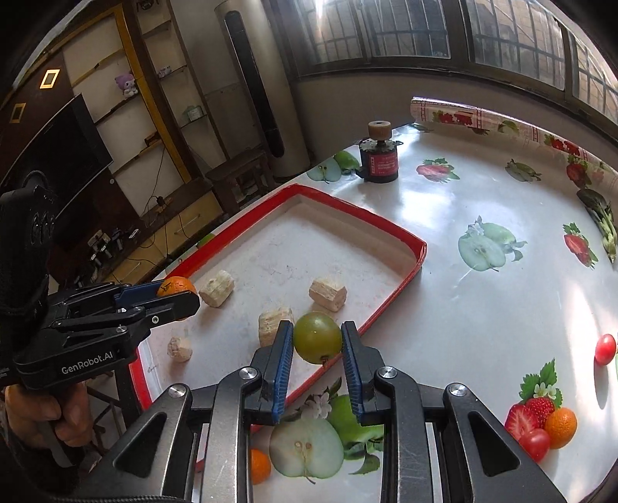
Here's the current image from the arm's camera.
Please determine how far apart the green fruit at pixel (316, 337) and the spot at (213, 359) are. Answer in mm. No need to be exact. 144
Are the camera and the green fruit at pixel (316, 337) separated by more than 230 millimeters? (yes/no) no
How far does the spot at (415, 161) lie from the point of view of this shot? Answer in mm. No need to be exact. 364
depth of the spot at (299, 377)
Answer in mm. No need to be exact. 179
I need to know if the spot at (448, 225) is closer than 500 millimeters to the camera. (yes/no) yes
What's the camera's distance to the spot at (160, 125)? Answer in mm. No need to be exact. 1298
